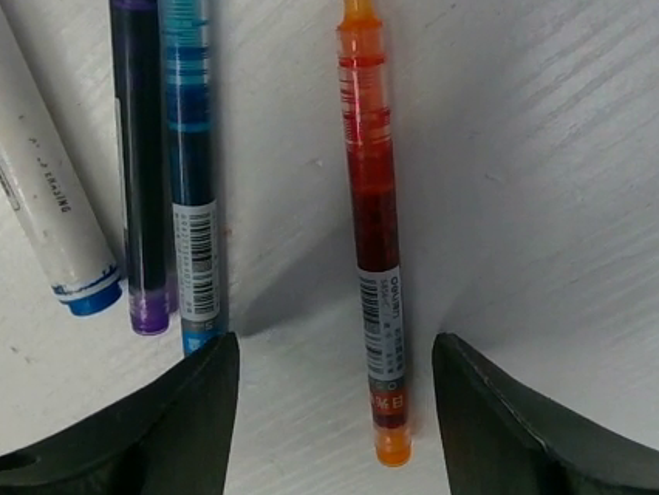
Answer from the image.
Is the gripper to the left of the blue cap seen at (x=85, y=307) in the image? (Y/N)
N

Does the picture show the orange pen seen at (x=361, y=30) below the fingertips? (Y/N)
N

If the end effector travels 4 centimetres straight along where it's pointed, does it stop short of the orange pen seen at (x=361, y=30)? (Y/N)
N

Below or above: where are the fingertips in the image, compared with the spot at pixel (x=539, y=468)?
above

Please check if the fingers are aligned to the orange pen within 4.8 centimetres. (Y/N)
N

